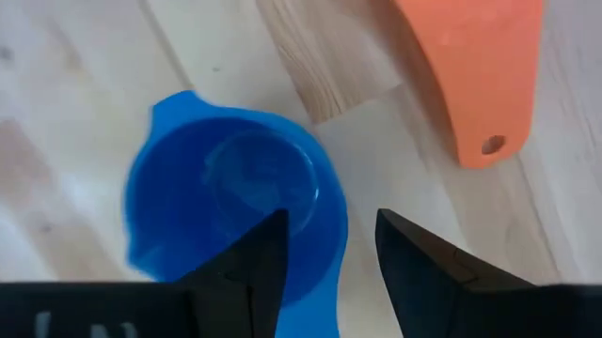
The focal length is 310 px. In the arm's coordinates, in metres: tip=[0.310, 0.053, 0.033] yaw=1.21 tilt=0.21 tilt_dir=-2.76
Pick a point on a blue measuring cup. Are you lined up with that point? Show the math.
Blue measuring cup: at (227, 216)
Going straight down, the gripper lands at: (338, 191)
Error right in the picture: about -0.055 m
Error up in the picture: about -0.013 m
Picture right, in the arm's axes = (cos(yaw), sin(yaw)) = (cos(1.21), sin(1.21)) = (0.353, 0.936)
Picture up, in the arm's axes = (-sin(yaw), cos(yaw)) = (-0.936, 0.353)
Move = error right * picture right + error up * picture up = -0.055 * (0.353, 0.936) + (-0.013) * (-0.936, 0.353) = (-0.007, -0.056) m
Target = tip + move = (0.310, 0.053) + (-0.007, -0.056) = (0.303, -0.003) m
Distance to move = sqrt((-0.007)^2 + (-0.056)^2) = 0.056 m
Lined up (within 0.02 m)? 0.056 >= 0.02, so no
